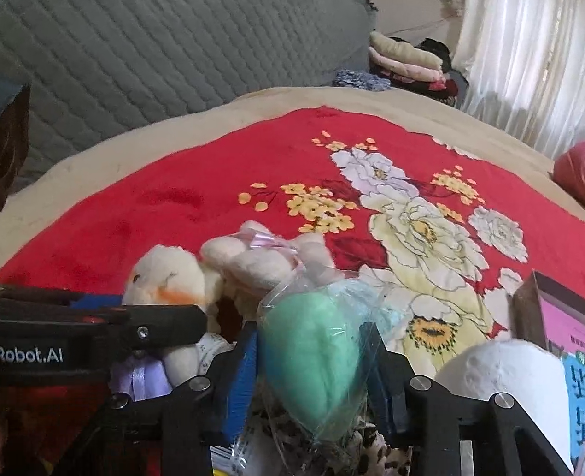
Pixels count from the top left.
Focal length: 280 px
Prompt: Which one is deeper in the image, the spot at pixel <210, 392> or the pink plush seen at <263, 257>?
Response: That's the pink plush seen at <263, 257>.

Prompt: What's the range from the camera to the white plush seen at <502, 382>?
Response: The camera is 92 mm from the white plush seen at <502, 382>.

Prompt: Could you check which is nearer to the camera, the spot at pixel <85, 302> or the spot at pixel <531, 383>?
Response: The spot at pixel <531, 383> is closest.

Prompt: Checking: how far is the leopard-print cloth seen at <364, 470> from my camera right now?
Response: Somewhere near 80 mm.

